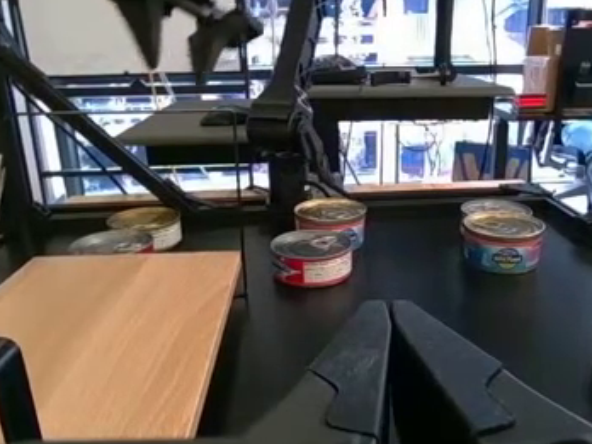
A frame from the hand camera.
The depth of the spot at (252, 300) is 53.8 cm.
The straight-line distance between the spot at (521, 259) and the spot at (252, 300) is 28.0 cm.
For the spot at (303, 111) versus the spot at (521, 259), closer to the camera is the spot at (521, 259).
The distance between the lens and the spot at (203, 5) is 54.1 cm.
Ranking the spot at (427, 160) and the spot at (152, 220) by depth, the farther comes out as the spot at (427, 160).
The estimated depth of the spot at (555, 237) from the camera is 66.2 cm.
